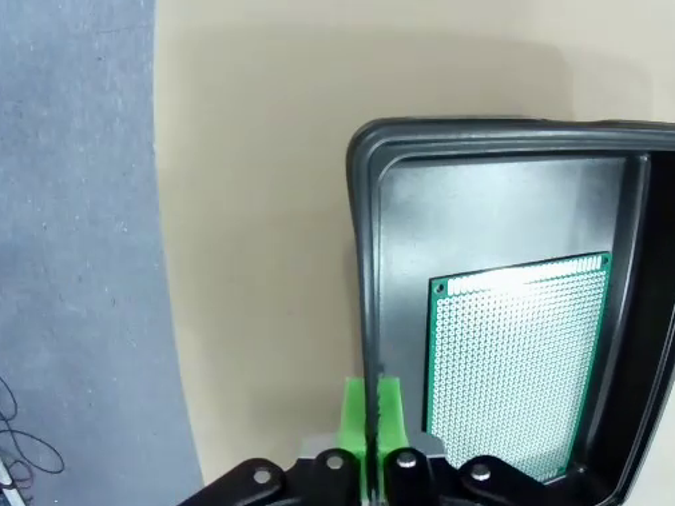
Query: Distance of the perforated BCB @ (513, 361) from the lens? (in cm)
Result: 16.5 centimetres
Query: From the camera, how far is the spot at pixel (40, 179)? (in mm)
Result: 953 millimetres
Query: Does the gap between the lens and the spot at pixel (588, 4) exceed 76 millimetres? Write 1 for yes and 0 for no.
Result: 1
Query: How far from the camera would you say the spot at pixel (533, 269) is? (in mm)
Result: 152 millimetres
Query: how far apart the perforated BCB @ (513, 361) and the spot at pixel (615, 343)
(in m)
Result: 0.048 metres
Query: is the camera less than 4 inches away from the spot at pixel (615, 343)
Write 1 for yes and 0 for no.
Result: 0
